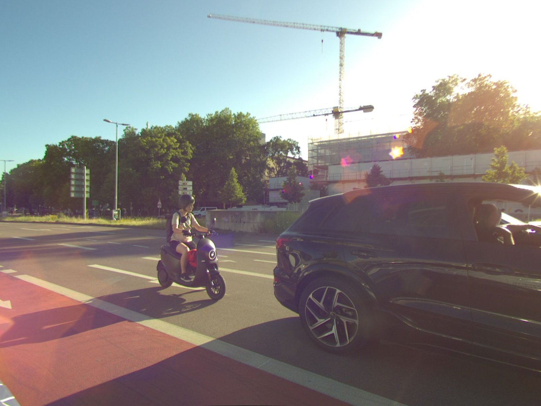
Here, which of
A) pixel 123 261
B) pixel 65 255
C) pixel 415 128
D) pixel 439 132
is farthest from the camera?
pixel 415 128

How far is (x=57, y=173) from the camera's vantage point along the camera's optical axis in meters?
75.6

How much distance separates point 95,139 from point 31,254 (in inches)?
2857

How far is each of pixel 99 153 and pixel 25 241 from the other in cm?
6554

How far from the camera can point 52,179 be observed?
75.6 metres

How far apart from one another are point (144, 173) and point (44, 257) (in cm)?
5638

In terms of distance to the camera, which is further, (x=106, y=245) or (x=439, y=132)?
(x=439, y=132)

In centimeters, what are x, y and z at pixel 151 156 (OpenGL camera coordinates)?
(-2160, 817, -5955)

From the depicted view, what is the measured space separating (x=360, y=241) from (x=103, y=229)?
23.6 m

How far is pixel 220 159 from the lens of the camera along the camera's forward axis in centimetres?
7205

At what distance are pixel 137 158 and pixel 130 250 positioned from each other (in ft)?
171

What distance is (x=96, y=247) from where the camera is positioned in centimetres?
1230

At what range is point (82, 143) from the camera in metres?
72.8

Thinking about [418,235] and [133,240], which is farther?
[133,240]

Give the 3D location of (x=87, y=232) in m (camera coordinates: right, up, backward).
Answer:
(-11.37, -1.79, -20.20)

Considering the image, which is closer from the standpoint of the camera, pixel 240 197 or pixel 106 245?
pixel 106 245

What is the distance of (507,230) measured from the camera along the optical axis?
3.47 metres

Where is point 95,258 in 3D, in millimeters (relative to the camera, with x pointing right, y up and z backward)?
(-5130, -1586, -9516)

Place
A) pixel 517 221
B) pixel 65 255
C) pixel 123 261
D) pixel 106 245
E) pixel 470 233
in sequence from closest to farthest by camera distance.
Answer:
pixel 470 233, pixel 517 221, pixel 123 261, pixel 65 255, pixel 106 245

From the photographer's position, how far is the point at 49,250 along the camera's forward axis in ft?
38.4

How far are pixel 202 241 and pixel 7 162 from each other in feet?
183

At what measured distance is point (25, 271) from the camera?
25.3 feet

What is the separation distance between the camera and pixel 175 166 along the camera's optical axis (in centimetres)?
6062
